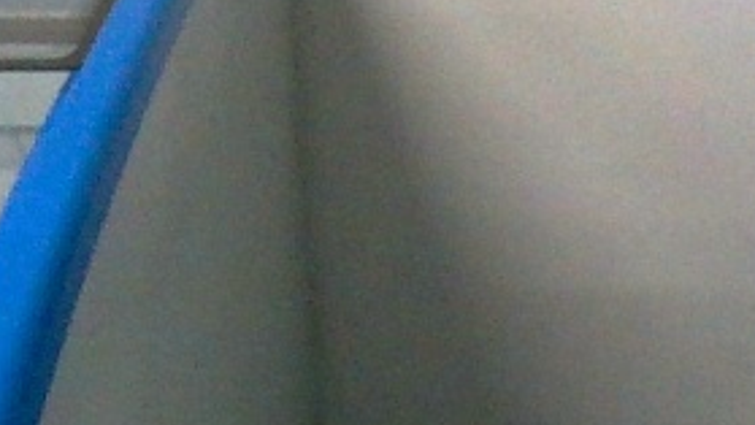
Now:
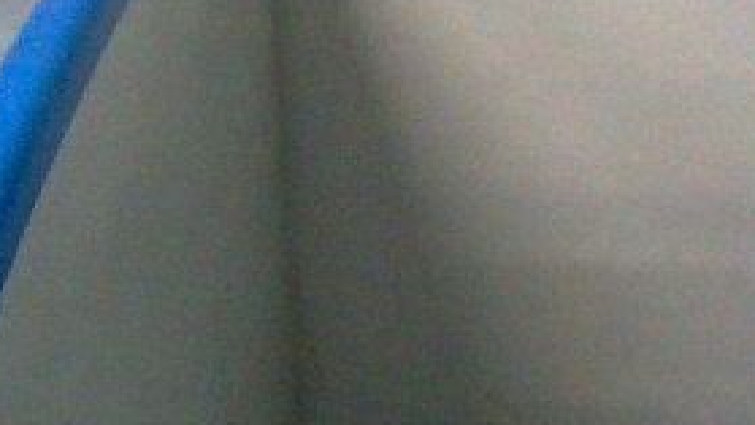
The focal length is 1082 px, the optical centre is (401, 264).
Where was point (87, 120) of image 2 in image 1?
[115, 223]
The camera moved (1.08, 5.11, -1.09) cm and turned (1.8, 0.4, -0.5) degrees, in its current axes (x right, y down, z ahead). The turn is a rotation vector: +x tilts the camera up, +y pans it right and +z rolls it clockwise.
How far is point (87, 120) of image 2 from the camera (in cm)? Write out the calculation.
In image 1: (115, 223)
Lens distortion: small
Without the rotation = (115, 223) rotated by (-1.8, -0.4, 0.5) degrees = (107, 254)
Disparity in y = 254 − 120 = 134 px
Pixels from centre = 254 − 264 = -10 px
Depth = (focal length × move down − pixels from centre × move ahead) ÷ disparity = (1082 × 5.11 − (-10) × (-1.09)) ÷ 134 = (5529.02 − 10.9) ÷ 134 = 5518.12 ÷ 134 = 41.2 cm
